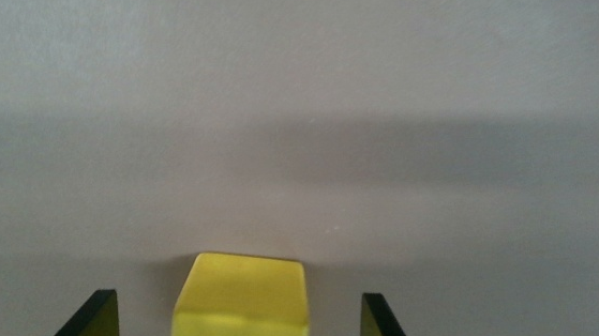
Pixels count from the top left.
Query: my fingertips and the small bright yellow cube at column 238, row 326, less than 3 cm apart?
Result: Yes
